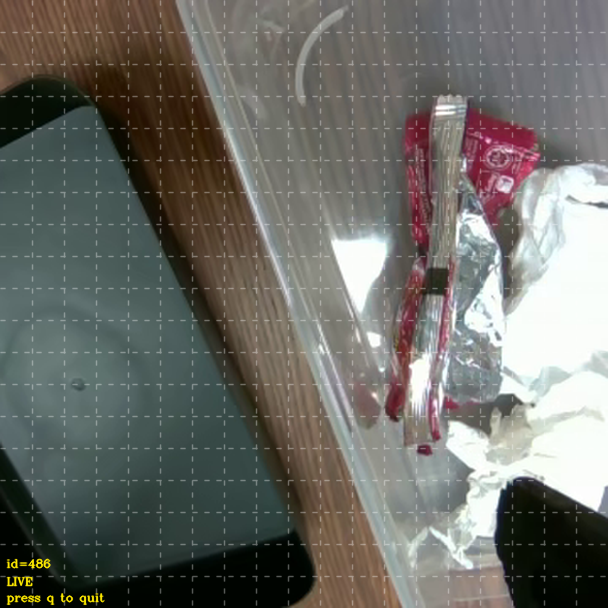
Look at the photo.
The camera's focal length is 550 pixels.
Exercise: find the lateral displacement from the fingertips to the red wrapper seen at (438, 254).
2.8 inches to the right, more or less.
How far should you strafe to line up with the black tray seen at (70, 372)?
Estimate: 3.6 inches to the left.
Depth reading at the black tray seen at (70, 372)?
Looks like 11.7 inches.
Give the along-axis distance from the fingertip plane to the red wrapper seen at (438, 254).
That'd be 4.4 inches.
